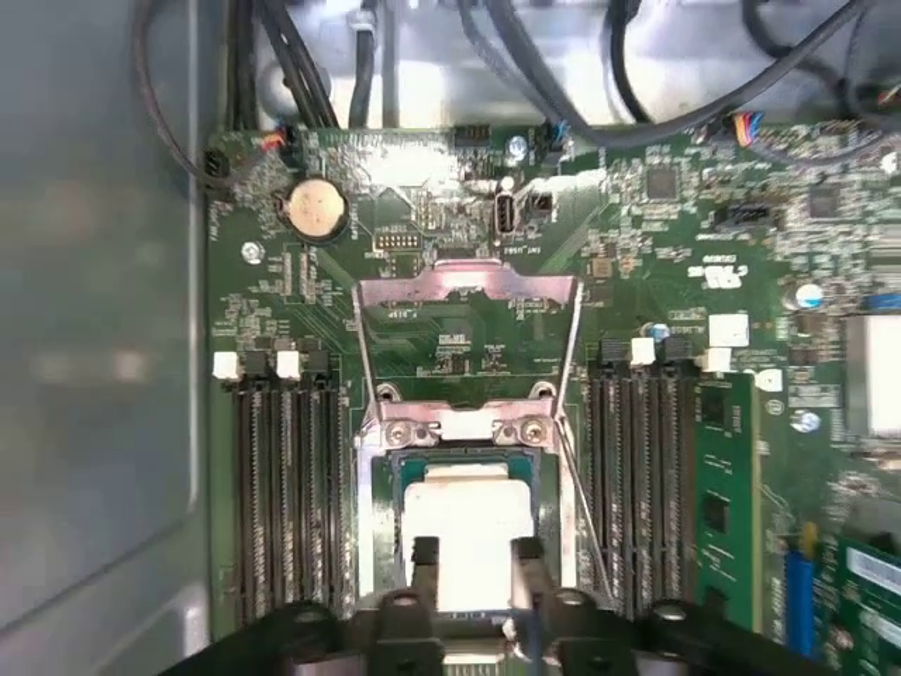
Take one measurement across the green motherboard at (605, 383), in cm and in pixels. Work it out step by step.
True size ≈ 21.9 cm
Edges: (213, 380), (844, 385)
Size in the image = √((844 − 213)² + (385 − 380)²) = 631 px
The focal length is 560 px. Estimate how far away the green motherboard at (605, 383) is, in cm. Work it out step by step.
Depth = focal length × true size ÷ size in the image = 560 × 21.9 ÷ 631 = 19.4 cm
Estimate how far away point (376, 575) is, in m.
0.194
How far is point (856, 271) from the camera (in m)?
0.198
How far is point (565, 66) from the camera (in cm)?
21.3
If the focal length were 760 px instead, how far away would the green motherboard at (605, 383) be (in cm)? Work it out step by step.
Depth = focal length × true size ÷ size in the image = 760 × 21.9 ÷ 631 = 26.4 cm
